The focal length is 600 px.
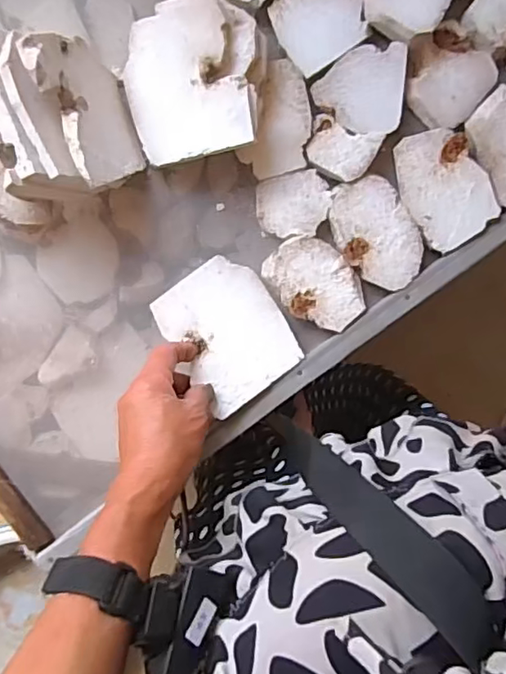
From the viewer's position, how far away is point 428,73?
49.7cm

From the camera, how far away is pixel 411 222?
0.51 m

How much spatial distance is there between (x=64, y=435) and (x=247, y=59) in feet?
1.17

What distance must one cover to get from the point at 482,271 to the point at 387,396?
0.73 metres

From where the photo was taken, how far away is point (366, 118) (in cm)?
49.8

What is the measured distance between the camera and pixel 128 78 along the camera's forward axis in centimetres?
47.7

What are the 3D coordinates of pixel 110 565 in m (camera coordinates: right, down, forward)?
(-0.083, 0.132, 0.347)

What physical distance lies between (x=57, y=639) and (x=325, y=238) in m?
0.36

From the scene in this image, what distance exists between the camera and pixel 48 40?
40.9 cm

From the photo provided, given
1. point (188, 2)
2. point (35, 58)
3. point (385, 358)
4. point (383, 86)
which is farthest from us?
point (385, 358)

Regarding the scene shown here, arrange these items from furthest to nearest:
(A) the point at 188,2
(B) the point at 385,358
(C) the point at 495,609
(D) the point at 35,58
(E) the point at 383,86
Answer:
(B) the point at 385,358, (E) the point at 383,86, (A) the point at 188,2, (D) the point at 35,58, (C) the point at 495,609

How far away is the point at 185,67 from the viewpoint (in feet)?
1.50

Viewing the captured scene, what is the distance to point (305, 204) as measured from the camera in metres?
0.50

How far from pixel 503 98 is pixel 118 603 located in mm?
488

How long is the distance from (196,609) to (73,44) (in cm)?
40.1

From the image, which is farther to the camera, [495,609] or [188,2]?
[188,2]

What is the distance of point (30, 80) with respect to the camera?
404 millimetres

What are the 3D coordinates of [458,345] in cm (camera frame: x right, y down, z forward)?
(44.2, 1.7, 131.4)

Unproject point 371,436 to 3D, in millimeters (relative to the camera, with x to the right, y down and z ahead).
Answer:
(91, 76, 471)

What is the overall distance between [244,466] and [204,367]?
117mm

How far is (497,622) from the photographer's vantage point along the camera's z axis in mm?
299

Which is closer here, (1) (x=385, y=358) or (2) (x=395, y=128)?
(2) (x=395, y=128)
